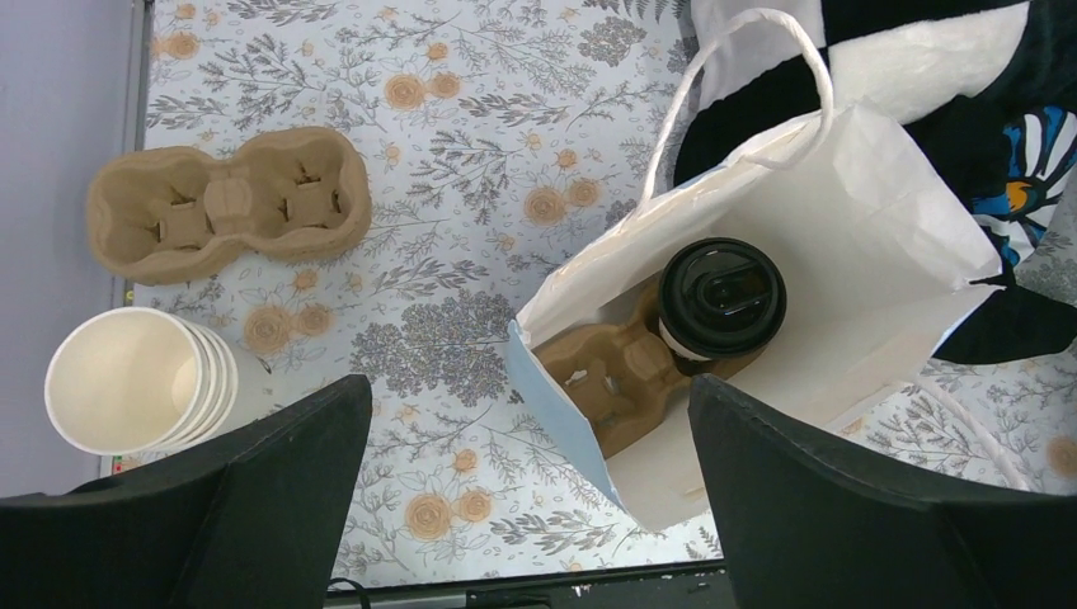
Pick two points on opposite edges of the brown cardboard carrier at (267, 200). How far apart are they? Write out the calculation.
True size ≈ 21.7 cm
Endpoints: (87, 227), (367, 186)
Size in pixels = √((367 - 87)² + (227 - 186)²) = 283 px
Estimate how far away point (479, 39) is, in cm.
55.9
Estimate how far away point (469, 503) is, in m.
0.478
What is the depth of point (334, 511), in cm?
12.1
